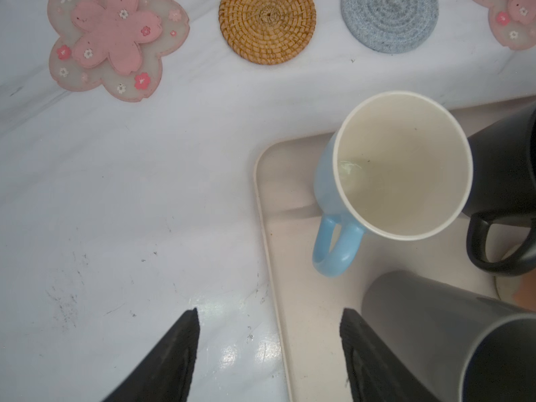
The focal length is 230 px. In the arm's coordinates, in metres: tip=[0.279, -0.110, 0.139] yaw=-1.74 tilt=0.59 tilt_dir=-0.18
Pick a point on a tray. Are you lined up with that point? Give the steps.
Tray: pixel (290, 251)
Where the gripper would land: (268, 269)
Offset right in the picture ≈ 0.023 m
Offset up in the picture ≈ 0.016 m
Picture right, in the arm's axes = (cos(yaw), sin(yaw)) = (cos(-1.74), sin(-1.74)) = (-0.168, -0.986)
Picture up, in the arm's axes = (-sin(yaw), cos(yaw)) = (0.986, -0.168)
Move = offset right × picture right + offset up × picture up = 0.023 × (-0.168, -0.986) + 0.016 × (0.986, -0.168) = (0.012, -0.025) m
New position = tip + move = (0.279, -0.110) + (0.012, -0.025) = (0.291, -0.135) m
Distance to move = √(0.012² + (-0.025)²) = 0.028 m
Lined up (within 0.02 m)? 0.028 ≥ 0.02, so no
